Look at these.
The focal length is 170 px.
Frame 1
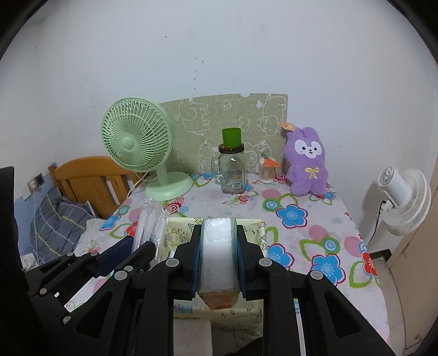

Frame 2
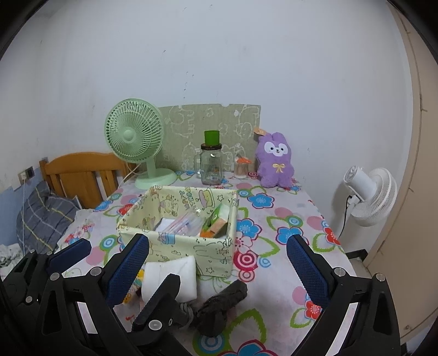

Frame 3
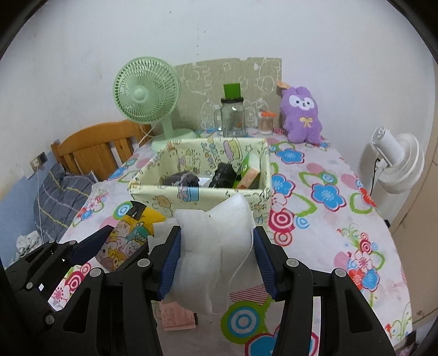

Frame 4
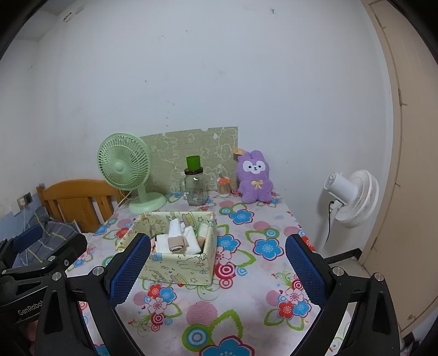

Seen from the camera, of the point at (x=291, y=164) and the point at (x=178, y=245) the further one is the point at (x=291, y=164).
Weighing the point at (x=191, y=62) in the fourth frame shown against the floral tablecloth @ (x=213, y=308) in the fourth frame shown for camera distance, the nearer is the floral tablecloth @ (x=213, y=308) in the fourth frame shown.
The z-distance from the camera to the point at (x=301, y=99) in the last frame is 0.617 m.
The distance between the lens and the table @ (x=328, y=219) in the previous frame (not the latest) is 0.245 m.
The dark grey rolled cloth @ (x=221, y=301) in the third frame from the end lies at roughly 0.184 m from the camera.
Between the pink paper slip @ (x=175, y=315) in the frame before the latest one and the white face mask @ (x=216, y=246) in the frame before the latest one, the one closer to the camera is the white face mask.
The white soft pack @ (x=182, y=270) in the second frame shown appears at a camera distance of 0.219 m.
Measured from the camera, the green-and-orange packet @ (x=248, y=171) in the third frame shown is 0.256 m away.
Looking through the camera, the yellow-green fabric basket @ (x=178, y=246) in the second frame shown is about 0.238 m away.
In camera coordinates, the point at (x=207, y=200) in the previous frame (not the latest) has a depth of 0.196 m.
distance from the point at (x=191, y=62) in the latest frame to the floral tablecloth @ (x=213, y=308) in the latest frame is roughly 0.825 m
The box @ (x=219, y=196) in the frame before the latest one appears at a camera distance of 0.188 m.
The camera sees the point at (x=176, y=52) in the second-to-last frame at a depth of 0.472 m.
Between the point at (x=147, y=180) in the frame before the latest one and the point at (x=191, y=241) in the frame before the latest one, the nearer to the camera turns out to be the point at (x=191, y=241) in the frame before the latest one.
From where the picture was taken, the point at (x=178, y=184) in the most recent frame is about 0.775 m away.
